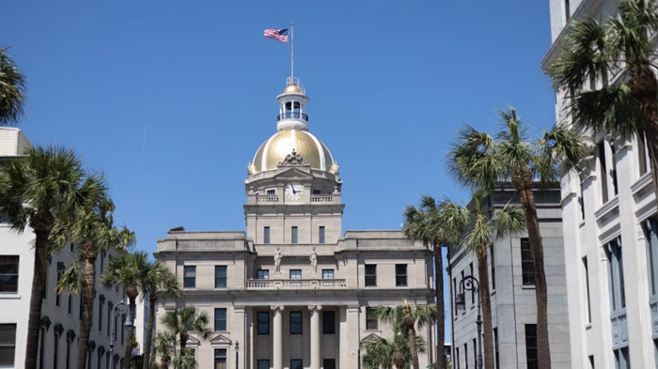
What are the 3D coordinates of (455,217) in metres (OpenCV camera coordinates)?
(5.70, 1.48, 45.66)

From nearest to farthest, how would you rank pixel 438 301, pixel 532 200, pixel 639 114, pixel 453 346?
pixel 639 114
pixel 532 200
pixel 438 301
pixel 453 346

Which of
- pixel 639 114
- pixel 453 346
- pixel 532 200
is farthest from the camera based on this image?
pixel 453 346

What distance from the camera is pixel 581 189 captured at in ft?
134

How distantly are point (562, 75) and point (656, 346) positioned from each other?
38.9ft

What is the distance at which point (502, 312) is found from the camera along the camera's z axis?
5238 centimetres

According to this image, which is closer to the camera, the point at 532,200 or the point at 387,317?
the point at 532,200

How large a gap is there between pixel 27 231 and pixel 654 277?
34.8 meters

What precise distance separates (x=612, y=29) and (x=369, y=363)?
5558 cm

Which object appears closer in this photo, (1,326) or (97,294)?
(1,326)

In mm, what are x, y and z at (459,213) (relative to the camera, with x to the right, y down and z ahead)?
(5889, 1318, 45844)

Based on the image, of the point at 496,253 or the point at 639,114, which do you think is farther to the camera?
the point at 496,253

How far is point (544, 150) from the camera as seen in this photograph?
32594 millimetres

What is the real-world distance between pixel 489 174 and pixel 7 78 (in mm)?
15565

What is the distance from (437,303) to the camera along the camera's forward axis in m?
49.2

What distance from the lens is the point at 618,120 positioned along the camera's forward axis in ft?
80.8

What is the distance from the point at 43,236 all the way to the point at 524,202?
1594 cm

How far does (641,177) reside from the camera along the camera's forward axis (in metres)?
33.2

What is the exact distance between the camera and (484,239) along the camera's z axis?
41.5 meters

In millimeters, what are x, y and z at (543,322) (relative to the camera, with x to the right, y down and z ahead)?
(6514, 4190, 30734)

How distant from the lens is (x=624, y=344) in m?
35.4

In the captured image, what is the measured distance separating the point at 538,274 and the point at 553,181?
4.33m

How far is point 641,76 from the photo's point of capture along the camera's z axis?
76.2 ft
